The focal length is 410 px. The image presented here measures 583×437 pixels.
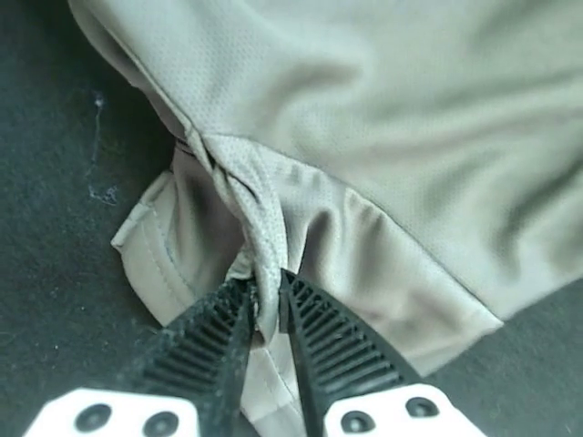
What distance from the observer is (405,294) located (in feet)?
0.519

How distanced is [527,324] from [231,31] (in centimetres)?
16.3

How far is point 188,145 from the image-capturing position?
14.6 centimetres

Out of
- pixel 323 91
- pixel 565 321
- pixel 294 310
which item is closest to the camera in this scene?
pixel 294 310

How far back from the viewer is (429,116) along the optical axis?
0.489ft

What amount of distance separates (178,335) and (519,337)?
14.6 cm

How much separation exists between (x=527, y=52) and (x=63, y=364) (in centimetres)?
21.2

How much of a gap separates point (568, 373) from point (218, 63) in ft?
0.631

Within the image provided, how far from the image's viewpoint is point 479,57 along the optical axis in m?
0.150

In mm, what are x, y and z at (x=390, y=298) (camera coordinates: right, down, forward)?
(39, 33, 158)

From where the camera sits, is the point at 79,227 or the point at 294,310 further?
the point at 79,227

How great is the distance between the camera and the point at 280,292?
0.126 m

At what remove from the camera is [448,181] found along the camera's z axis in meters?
0.157

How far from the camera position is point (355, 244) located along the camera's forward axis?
15.7cm

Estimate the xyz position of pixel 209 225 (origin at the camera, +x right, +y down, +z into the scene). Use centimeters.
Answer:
(-2.9, 0.5, 15.5)

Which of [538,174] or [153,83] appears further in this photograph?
[538,174]

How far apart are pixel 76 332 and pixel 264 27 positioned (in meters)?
0.133

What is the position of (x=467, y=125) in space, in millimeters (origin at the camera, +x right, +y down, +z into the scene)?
(65, -32, 151)

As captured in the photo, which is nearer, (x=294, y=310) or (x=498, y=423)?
(x=294, y=310)

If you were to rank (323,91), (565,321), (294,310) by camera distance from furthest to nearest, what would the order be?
(565,321), (323,91), (294,310)

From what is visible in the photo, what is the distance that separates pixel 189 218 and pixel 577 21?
0.520 feet

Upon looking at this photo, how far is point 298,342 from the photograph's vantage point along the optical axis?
103 mm

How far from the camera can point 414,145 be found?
15.1 cm
